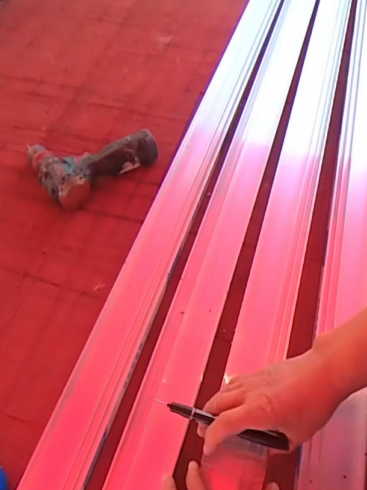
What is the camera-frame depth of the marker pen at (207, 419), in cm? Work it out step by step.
Edge pixels: (169, 410), (289, 444)
Actual span across the view ~ 13.2 cm
Apparent span = sqrt((289 - 169)**2 + (444 - 410)**2) = 125 px
Focal length ~ 390 px
Depth = focal length * actual span / apparent span = 390 * 13.2 / 125 = 41.2 cm
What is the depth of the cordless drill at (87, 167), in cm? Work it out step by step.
Edge pixels: (33, 169), (158, 152)
Actual span across the view ~ 22.7 cm
Apparent span = sqrt((158 - 33)**2 + (169 - 152)**2) = 126 px
Depth = focal length * actual span / apparent span = 390 * 22.7 / 126 = 70.3 cm
